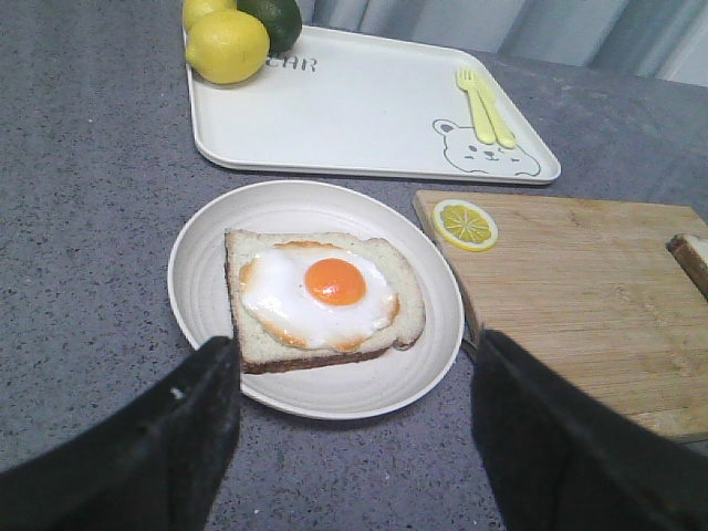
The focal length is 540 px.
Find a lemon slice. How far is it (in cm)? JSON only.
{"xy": [460, 221], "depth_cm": 45.4}
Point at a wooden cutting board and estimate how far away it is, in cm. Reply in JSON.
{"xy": [579, 281], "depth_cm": 44.5}
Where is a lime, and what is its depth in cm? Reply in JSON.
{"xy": [279, 22], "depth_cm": 54.3}
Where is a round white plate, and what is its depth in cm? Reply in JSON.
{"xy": [377, 386], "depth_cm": 33.5}
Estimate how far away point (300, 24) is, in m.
0.569
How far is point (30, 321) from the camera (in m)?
0.310
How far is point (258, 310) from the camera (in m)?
0.331
